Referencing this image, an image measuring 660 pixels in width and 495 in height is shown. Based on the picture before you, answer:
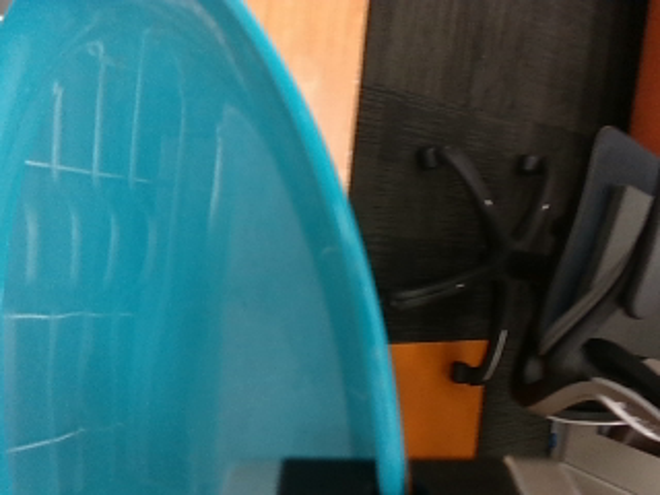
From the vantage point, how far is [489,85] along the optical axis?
158.9cm

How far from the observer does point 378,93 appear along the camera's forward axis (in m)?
1.40

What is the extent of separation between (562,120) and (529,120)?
13.6 centimetres

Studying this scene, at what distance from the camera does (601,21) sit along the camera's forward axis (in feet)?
5.91

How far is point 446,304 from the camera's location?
159.7 cm

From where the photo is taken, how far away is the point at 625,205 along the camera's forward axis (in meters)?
1.19

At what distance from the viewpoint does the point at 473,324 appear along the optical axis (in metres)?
1.66

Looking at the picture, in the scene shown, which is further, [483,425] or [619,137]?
[483,425]

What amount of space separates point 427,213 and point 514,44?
1.653 feet

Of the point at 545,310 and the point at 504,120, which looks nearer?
the point at 545,310

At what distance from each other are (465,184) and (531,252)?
226 millimetres

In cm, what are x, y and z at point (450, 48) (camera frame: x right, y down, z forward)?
(26.1, -47.0, 150.4)

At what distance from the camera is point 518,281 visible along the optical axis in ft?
5.04

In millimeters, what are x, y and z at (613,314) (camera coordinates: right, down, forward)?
(433, 107, 1009)

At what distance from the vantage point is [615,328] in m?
1.23

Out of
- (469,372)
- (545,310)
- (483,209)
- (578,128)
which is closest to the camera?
(545,310)

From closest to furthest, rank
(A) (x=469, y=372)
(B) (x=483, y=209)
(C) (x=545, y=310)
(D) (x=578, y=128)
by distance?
(C) (x=545, y=310), (B) (x=483, y=209), (A) (x=469, y=372), (D) (x=578, y=128)

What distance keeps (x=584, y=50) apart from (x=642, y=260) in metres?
1.02

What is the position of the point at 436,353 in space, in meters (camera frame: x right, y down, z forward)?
(0.242, 0.270, 1.597)

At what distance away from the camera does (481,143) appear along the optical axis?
1.60 m

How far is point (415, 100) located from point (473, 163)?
242 mm

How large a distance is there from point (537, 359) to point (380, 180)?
51.2 centimetres

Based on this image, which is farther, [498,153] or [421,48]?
[498,153]
